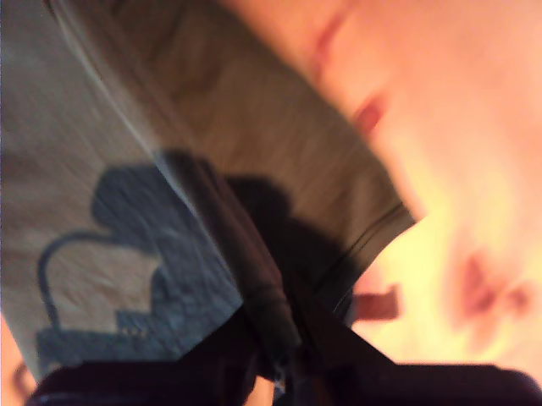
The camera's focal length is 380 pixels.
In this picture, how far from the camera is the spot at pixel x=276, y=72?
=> 27.4 centimeters
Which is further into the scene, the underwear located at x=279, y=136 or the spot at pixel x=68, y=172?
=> the underwear located at x=279, y=136
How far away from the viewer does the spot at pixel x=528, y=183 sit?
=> 27.3 centimeters
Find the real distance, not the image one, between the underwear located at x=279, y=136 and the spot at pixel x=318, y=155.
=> 3.0 centimeters
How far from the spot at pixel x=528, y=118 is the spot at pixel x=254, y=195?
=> 21.0 centimeters
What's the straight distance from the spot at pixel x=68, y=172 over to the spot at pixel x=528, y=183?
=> 29.3 centimeters
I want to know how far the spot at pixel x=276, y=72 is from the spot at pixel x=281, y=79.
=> 0.6 centimeters
